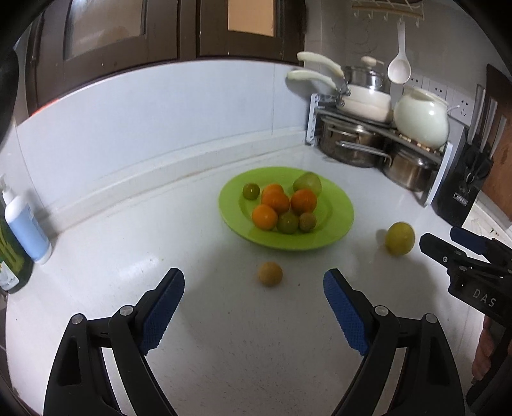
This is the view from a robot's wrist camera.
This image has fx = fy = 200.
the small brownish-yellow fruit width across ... 0.028 metres
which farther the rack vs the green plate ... the rack
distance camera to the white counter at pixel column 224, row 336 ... 0.168 metres
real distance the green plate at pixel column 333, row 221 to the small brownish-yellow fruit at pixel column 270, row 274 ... 0.142 metres
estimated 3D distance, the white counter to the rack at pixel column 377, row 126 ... 0.523 metres
